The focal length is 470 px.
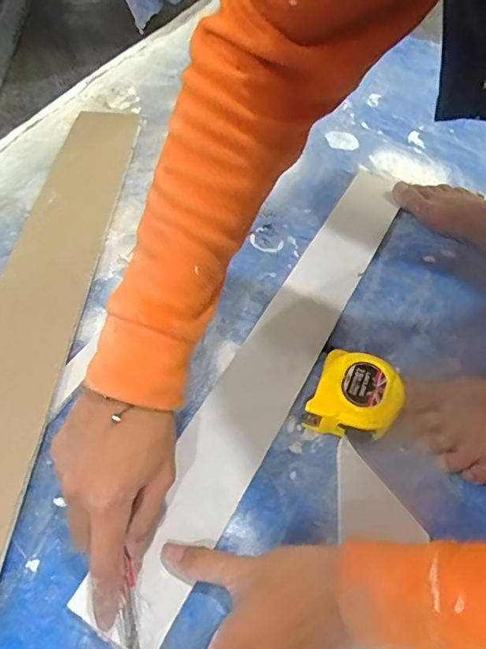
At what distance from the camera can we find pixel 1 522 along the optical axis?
36.7 centimetres

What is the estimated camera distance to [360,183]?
2.121ft

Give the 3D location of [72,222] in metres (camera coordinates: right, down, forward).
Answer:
(-0.212, -0.126, 0.578)

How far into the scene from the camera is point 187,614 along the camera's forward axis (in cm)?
34.5

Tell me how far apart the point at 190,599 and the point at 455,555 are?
0.190m

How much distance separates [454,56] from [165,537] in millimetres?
526

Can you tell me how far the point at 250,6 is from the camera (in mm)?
292

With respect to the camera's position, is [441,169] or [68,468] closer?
[68,468]

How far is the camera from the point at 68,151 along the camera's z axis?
0.646 m

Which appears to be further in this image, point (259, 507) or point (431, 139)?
point (431, 139)

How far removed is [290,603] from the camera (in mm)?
309

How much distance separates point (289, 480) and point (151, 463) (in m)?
0.146

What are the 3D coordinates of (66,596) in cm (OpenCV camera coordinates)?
(-13.1, 20.0, 34.6)

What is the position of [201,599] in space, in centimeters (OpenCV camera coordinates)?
(-3.1, 20.4, 35.1)

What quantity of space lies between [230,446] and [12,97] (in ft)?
2.251

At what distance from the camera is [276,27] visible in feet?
0.964

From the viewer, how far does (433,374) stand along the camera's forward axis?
1.537 feet

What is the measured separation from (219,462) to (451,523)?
0.201 m

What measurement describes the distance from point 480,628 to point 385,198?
1.678 ft

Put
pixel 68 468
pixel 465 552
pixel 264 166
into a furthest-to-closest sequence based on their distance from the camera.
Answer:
1. pixel 264 166
2. pixel 68 468
3. pixel 465 552

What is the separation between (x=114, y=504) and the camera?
29.6cm

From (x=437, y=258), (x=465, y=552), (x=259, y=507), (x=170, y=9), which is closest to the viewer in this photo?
(x=465, y=552)

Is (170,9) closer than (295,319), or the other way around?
(295,319)
